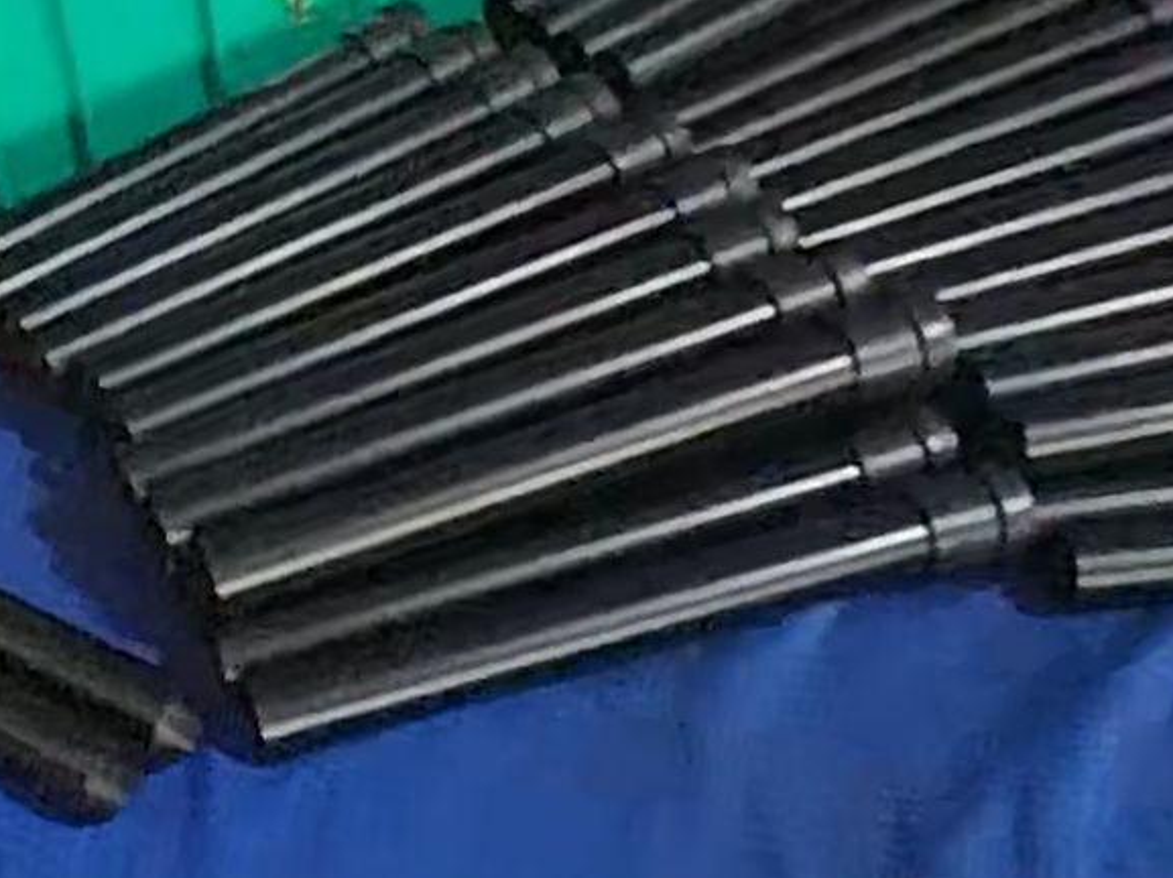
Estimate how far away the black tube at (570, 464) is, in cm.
48.5
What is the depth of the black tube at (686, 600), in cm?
47.4
